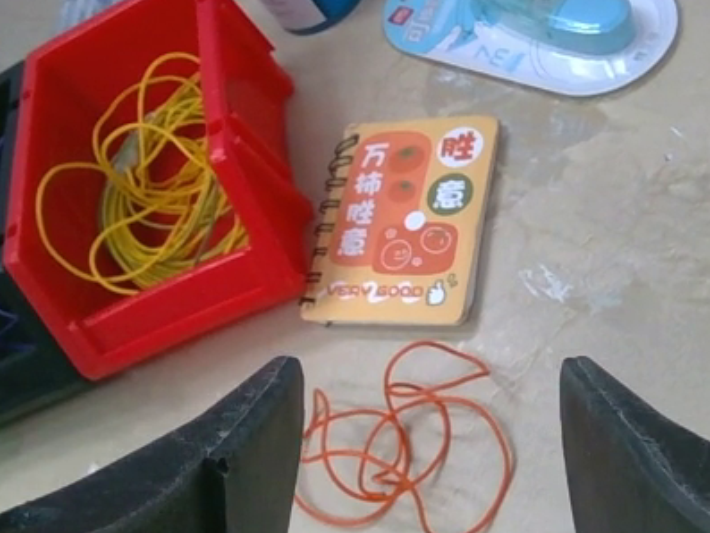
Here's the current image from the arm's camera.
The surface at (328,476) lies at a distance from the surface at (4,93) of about 0.286 m.
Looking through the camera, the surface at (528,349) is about 0.304 m away.
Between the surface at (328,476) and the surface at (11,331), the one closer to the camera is the surface at (328,476).
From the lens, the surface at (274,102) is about 0.431 m away.
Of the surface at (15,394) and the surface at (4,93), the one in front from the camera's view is the surface at (15,394).
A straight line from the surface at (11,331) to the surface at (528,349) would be 0.306 m long.
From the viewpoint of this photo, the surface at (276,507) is 0.122 m away.
